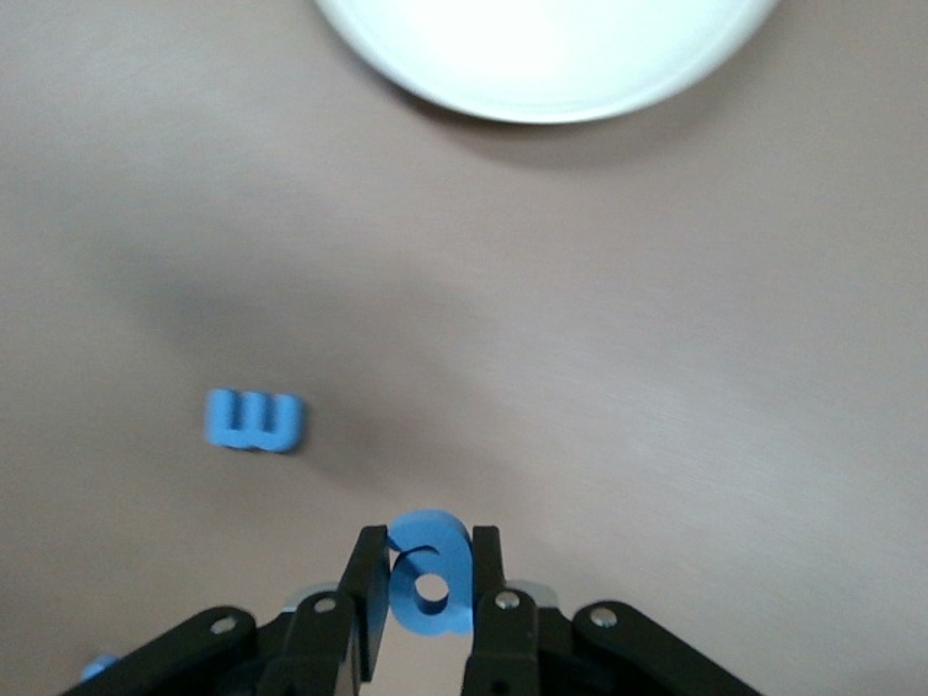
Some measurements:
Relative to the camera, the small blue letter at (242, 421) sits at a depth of 9.3 in.
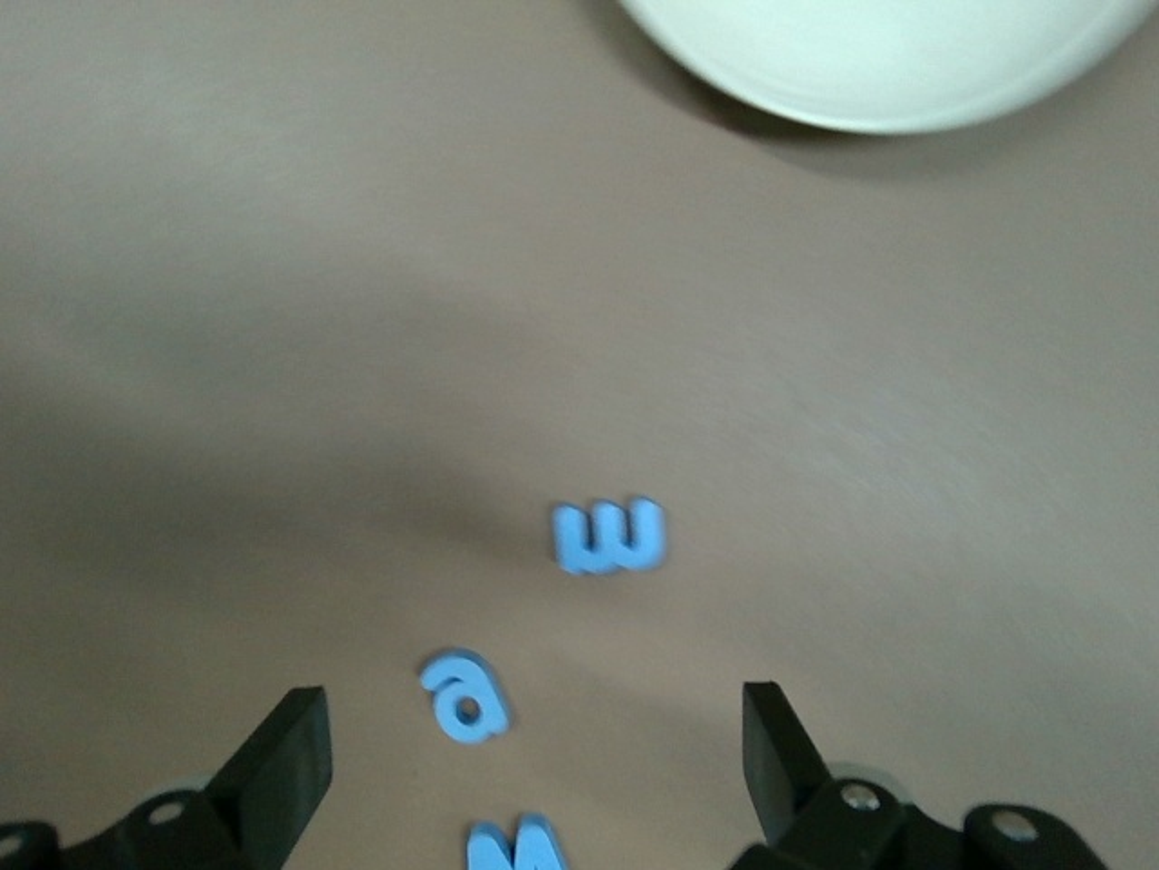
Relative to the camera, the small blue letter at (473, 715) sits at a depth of 10.4 in.
